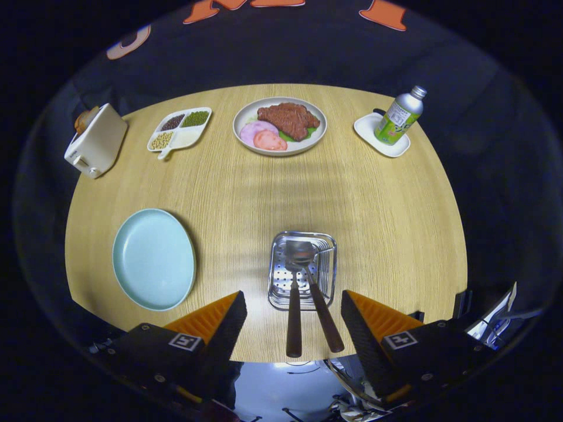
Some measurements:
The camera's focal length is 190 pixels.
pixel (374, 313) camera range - 4 inches
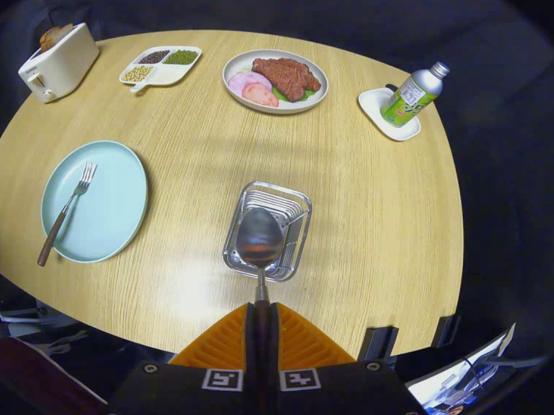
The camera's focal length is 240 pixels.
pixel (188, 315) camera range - 11 inches
